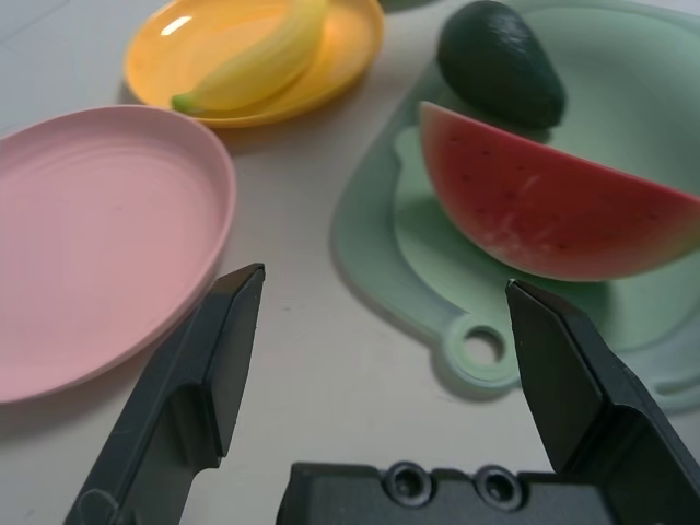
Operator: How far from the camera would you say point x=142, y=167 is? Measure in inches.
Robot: Around 11.4 inches.
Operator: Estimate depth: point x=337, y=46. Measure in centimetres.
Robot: Around 34.3 centimetres.
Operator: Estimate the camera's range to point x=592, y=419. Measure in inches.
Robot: Around 3.2 inches.
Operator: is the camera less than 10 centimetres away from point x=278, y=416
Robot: No.
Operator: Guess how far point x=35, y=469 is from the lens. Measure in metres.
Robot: Around 0.199 metres.
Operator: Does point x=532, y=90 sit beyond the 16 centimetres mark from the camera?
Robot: Yes.
